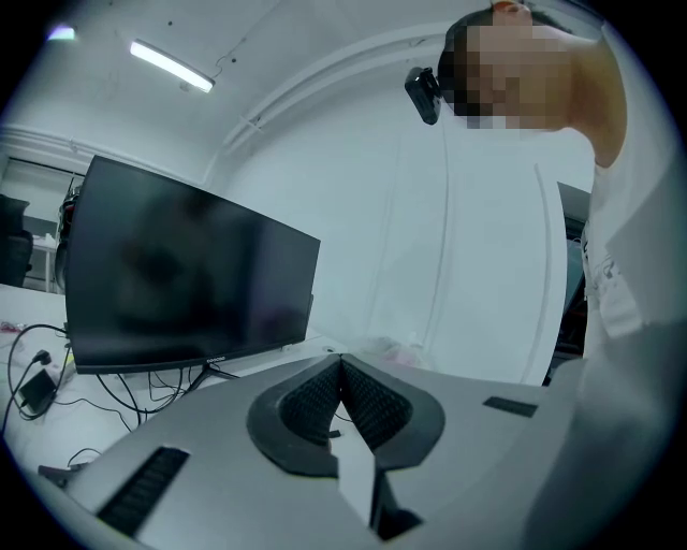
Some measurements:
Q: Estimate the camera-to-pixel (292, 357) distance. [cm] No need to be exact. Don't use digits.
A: sixty-one centimetres
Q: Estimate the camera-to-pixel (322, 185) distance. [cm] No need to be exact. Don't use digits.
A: one hundred thirteen centimetres
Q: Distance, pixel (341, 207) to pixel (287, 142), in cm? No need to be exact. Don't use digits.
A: one hundred forty-three centimetres
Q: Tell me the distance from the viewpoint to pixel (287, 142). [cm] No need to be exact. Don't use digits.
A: one hundred fifty-six centimetres
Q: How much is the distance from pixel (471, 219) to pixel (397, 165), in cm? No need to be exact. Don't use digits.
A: fifty-two centimetres
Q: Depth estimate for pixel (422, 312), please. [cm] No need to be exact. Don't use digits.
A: seventy centimetres
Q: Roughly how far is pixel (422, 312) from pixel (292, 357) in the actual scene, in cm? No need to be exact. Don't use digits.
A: sixty centimetres
